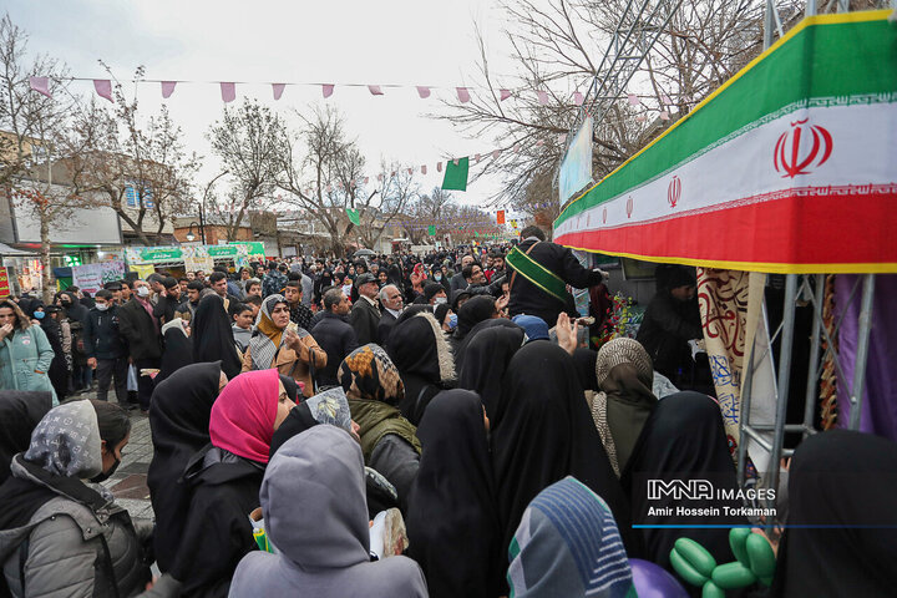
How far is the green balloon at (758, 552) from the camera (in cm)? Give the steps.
Edge pixels: (755, 532), (767, 578)
True span ≈ 14.3 cm
Span in the image = √((767 - 755)² + (578 - 532)²) = 48 px
Focal length ≈ 450 px
Distance = focal length · true span / span in the image = 450 · 14.3 / 48 = 134.1 cm
